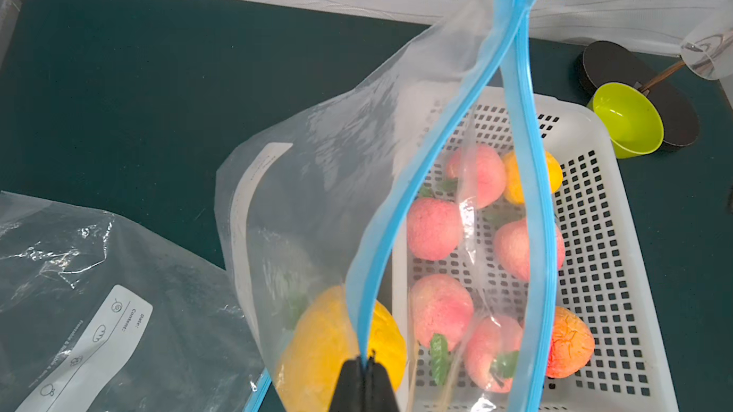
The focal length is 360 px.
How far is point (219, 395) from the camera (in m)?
0.350
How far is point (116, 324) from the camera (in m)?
0.354
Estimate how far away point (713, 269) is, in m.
0.509
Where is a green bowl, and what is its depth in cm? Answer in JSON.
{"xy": [629, 120], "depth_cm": 55.4}
